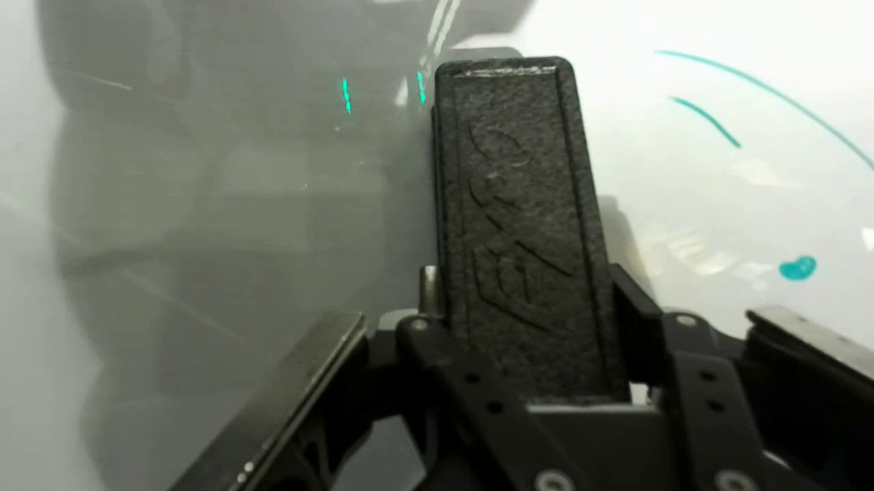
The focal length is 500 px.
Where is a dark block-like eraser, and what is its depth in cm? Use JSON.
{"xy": [523, 253], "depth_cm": 15.3}
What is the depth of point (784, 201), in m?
0.192
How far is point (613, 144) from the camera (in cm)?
19.7
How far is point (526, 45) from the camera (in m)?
0.207
